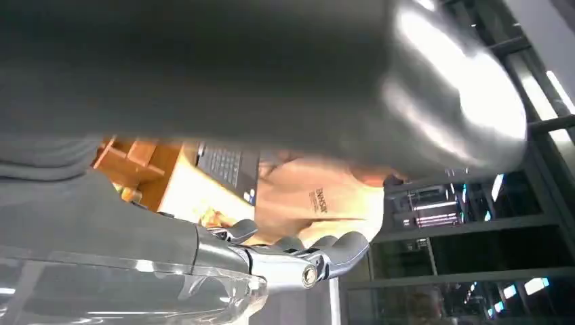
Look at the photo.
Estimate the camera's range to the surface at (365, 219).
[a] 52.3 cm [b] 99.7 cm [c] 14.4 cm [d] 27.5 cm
b
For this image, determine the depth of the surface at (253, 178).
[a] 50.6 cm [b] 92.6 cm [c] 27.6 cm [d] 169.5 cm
b
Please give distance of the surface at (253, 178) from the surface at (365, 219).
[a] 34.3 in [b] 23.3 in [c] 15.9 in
c
